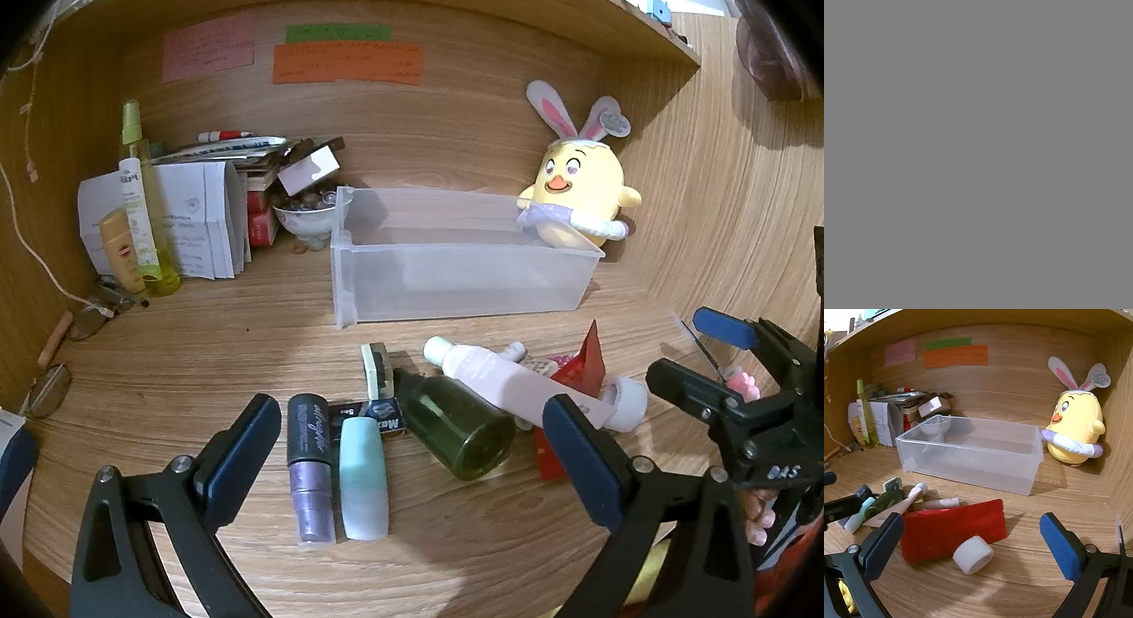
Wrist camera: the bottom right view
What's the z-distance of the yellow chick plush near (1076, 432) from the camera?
27.7 cm

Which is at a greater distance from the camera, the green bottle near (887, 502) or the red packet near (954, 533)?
the green bottle

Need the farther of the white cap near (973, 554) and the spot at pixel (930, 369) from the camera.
the spot at pixel (930, 369)

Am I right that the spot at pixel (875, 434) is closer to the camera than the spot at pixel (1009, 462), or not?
no

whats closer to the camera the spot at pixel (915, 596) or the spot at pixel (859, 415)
the spot at pixel (915, 596)

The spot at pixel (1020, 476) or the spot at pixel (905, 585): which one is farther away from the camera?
the spot at pixel (1020, 476)

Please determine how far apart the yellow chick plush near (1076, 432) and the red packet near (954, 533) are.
28.8 cm

